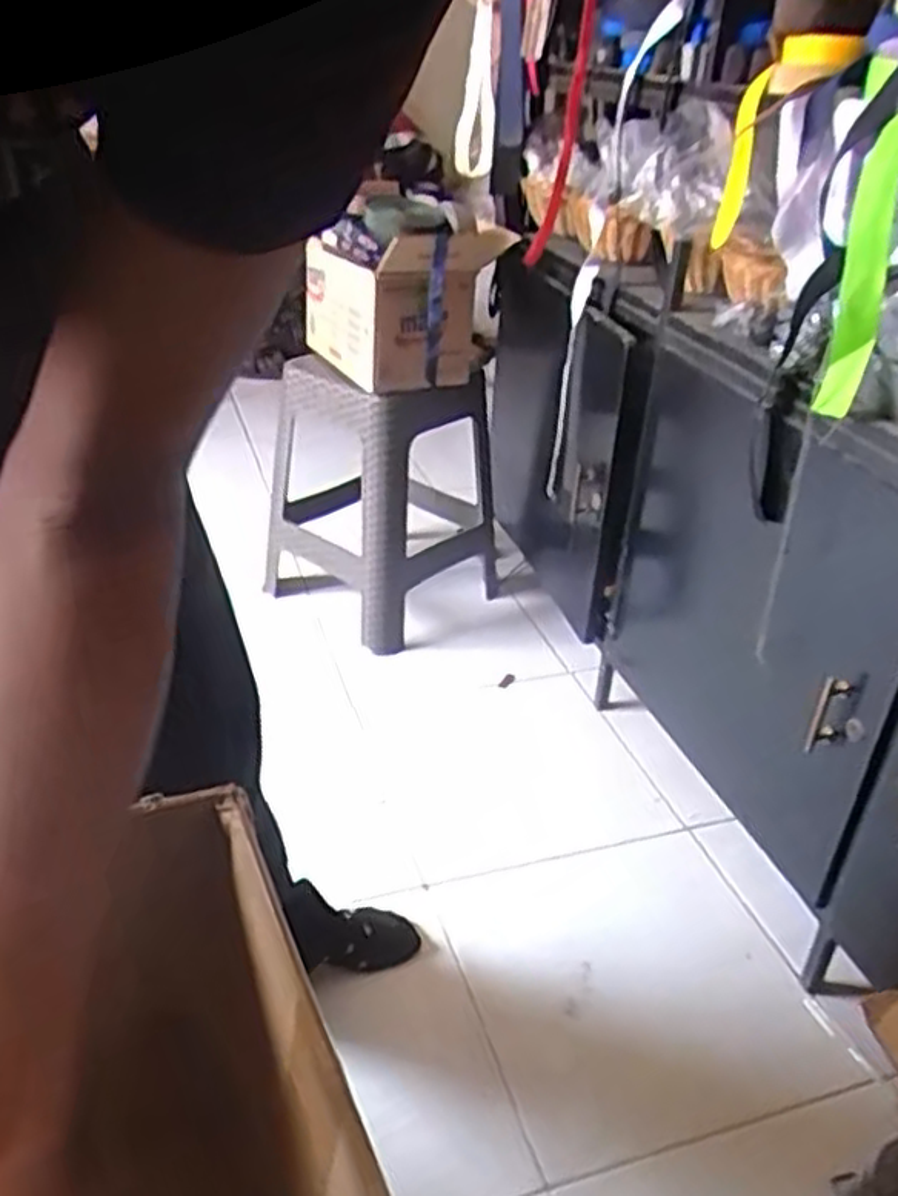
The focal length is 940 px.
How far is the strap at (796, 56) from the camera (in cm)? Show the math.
Edge pixels: (860, 35), (709, 247)
True span ≈ 27.1 cm
Apparent span = √((860 - 709)² + (247 - 35)²) = 260 px
Distance = focal length · true span / apparent span = 940 · 27.1 / 260 = 98.0 cm
